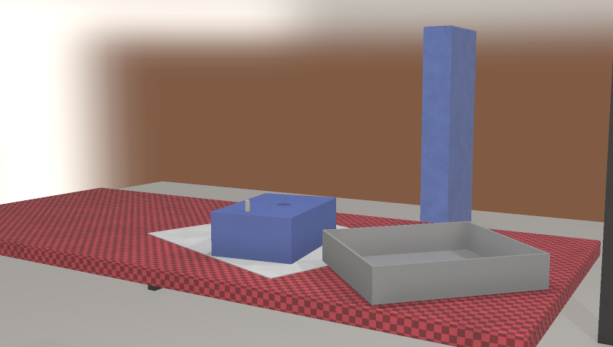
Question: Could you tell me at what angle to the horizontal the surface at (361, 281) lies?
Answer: roughly 90 degrees

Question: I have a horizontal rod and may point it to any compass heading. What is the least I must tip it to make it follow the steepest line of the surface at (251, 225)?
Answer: roughly 90 degrees

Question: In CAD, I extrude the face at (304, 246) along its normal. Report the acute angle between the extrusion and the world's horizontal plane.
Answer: roughly 0 degrees

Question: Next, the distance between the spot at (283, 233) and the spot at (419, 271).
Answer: roughly 10 in

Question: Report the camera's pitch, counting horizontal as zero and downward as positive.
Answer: roughly 7 degrees

